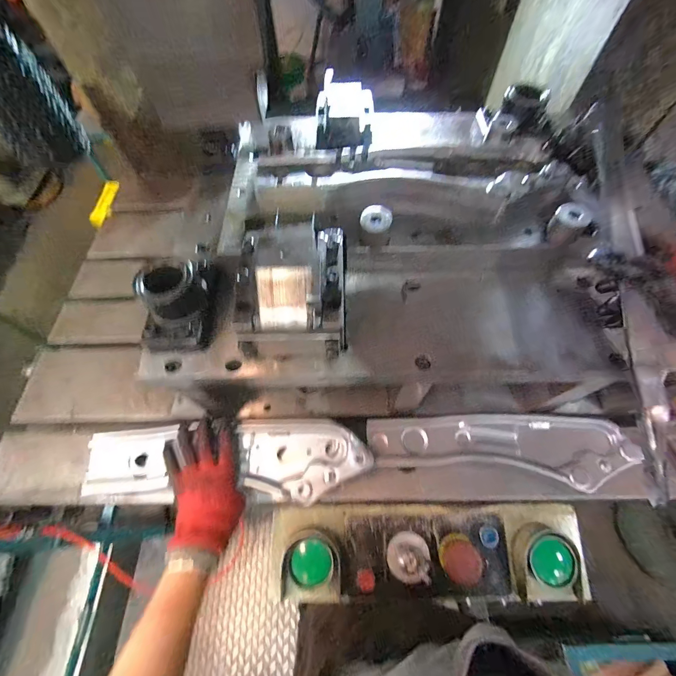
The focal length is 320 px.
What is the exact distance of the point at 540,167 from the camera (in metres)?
0.465

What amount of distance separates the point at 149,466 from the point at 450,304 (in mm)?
532

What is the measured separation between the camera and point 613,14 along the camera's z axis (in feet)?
2.080

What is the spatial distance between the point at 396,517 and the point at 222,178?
66.6cm

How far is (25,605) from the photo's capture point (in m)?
0.825

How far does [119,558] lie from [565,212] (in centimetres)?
128.1

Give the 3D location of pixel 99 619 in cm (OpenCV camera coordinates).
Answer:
(-61.0, 72.0, 82.3)

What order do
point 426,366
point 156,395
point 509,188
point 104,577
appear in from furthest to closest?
point 104,577
point 156,395
point 509,188
point 426,366

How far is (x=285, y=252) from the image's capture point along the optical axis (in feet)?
1.193

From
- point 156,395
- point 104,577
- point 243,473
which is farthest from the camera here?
point 104,577

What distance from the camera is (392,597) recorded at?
491 mm

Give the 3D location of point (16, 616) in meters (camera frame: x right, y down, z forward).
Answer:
(-0.808, 0.701, 0.811)

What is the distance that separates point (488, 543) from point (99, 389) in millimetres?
771

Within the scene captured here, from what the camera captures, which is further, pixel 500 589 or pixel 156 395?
pixel 156 395

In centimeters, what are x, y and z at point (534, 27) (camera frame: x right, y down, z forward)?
(53.9, -85.3, 88.5)

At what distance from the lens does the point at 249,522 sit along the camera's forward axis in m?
1.204

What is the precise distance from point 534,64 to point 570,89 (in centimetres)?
22.3

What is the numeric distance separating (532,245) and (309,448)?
444 mm

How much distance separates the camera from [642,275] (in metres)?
0.315

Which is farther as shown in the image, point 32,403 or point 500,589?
point 32,403

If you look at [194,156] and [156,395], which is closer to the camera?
[194,156]

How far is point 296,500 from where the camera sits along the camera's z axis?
486mm

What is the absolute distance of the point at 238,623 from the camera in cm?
107.0
